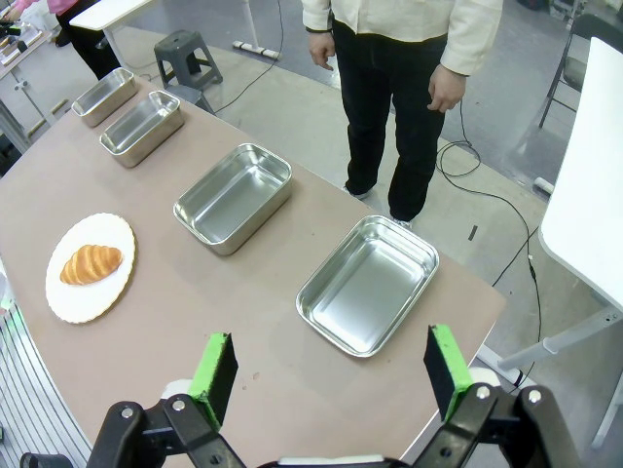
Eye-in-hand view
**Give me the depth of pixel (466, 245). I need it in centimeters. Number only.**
147.8

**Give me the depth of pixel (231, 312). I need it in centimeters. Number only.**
50.3

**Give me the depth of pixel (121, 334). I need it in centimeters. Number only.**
49.9

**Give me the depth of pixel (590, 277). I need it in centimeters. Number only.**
46.5

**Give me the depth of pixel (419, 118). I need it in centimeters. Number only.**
97.4

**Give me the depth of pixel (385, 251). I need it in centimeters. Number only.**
52.3

